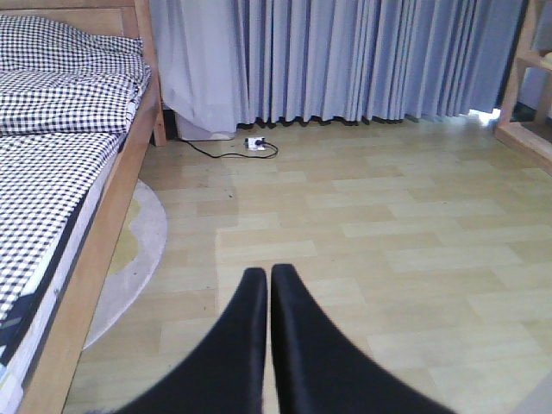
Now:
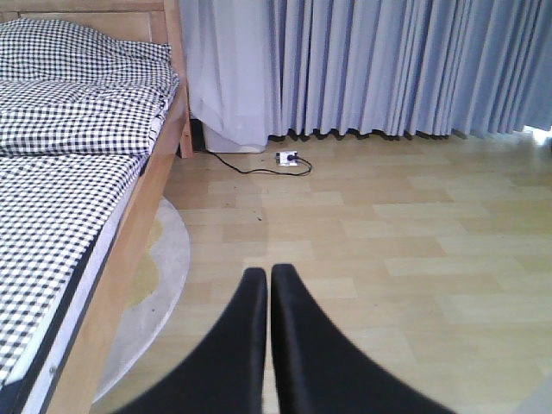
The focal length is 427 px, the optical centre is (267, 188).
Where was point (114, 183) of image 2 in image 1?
[96, 154]
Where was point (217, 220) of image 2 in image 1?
[191, 198]
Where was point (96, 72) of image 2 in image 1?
[72, 63]
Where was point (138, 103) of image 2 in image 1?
[114, 87]
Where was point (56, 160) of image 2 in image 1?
[42, 138]
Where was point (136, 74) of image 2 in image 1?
[110, 65]
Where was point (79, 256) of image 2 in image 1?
[72, 209]
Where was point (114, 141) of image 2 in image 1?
[94, 120]
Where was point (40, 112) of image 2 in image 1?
[25, 96]
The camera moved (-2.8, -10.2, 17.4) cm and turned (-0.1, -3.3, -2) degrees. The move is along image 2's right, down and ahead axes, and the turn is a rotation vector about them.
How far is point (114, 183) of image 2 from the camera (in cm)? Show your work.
Match in image 1: (96, 154)
Lens distortion: small
Corrected for the turn = (96, 154) rotated by (0.1, 3.3, 2) degrees = (125, 149)
Parallax in y = 149 - 183 = -34 px
Pixels from centre = 149 - 188 = -39 px
Depth = (focal length * move down - pixels from centre * move ahead) / parallax = (427 * (-10.2) - (-39) * 17.4) / (-34) = (-4355.4 - (-678.6)) / (-34) = -3676.8 / (-34) = 108.1 cm
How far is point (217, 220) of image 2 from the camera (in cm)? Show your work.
Match in image 1: (191, 198)
Lens distortion: small
Corrected for the turn = (191, 198) rotated by (0.1, 3.3, 2) degrees = (216, 195)
Parallax in y = 195 - 220 = -25 px
Pixels from centre = 195 - 188 = 7 px
Depth = (focal length * move down - pixels from centre * move ahead) / parallax = (427 * (-10.2) - 7 * 17.4) / (-25) = (-4355.4 - 121.8) / (-25) = -4477.2 / (-25) = 179.1 cm
